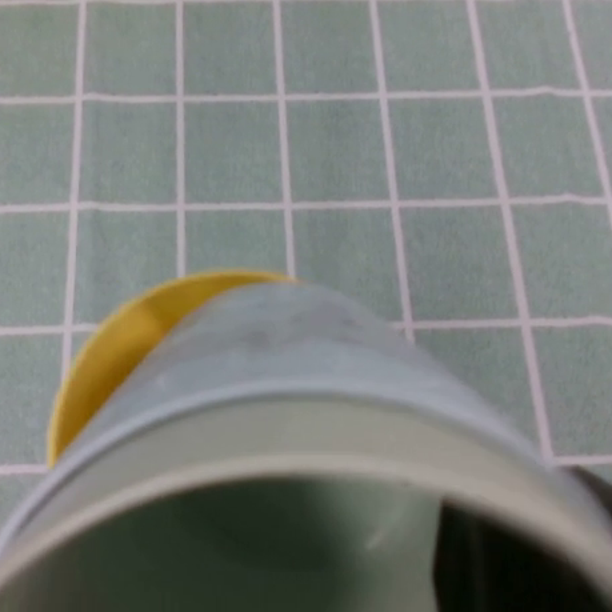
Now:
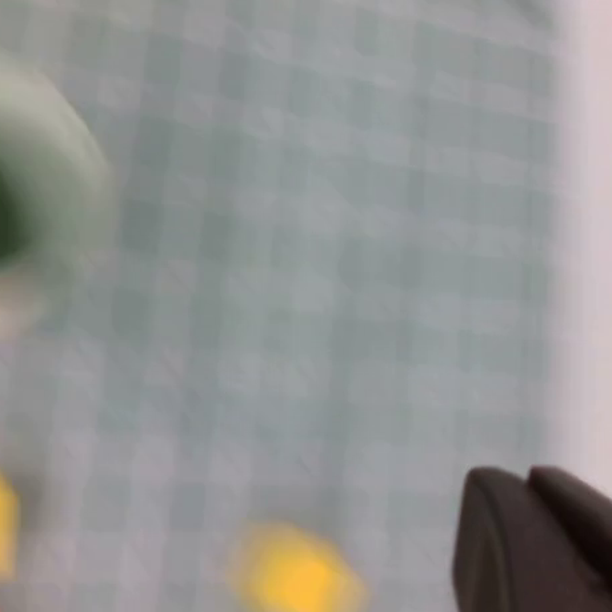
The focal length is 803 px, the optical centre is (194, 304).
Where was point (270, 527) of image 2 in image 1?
out of view
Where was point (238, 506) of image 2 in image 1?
out of view
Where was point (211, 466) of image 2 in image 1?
out of view
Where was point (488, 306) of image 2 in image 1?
out of view
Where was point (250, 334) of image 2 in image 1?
out of view
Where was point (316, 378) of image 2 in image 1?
out of view
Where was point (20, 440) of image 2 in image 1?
out of view
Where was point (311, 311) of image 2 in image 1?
out of view
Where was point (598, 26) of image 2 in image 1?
out of view
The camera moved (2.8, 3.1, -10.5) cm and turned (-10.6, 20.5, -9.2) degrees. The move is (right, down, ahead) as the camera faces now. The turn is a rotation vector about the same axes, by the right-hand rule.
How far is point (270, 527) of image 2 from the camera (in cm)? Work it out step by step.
In image 1: out of view, so can't triangulate
Estimated depth: about 39.7 cm
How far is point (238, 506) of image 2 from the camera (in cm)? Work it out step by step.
In image 1: out of view, so can't triangulate
Estimated depth: about 39.3 cm
